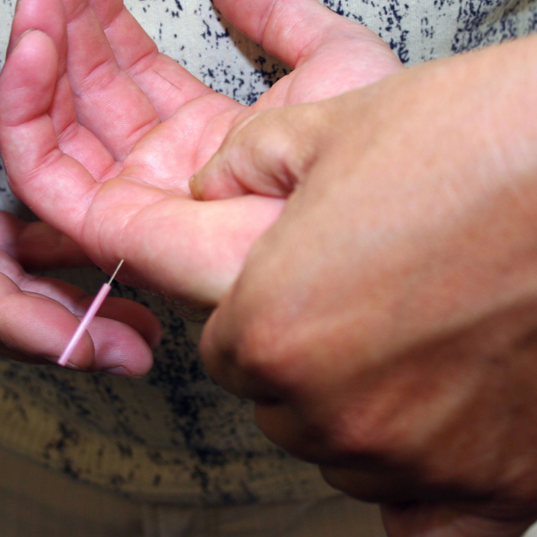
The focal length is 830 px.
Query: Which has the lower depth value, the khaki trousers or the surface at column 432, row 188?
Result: surface at column 432, row 188
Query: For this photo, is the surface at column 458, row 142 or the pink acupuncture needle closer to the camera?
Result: surface at column 458, row 142
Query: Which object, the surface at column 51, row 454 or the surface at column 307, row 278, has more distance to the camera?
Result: surface at column 51, row 454
